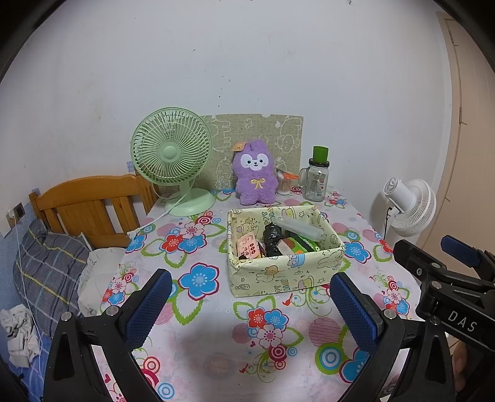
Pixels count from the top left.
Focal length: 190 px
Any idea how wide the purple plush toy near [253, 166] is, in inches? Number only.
5.0
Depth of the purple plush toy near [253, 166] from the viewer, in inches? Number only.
23.3
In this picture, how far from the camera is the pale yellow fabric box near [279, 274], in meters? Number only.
0.288
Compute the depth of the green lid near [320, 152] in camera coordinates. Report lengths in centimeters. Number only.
55.9
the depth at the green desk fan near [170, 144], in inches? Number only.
16.0
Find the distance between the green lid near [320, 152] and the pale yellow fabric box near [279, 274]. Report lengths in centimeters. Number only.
44.0
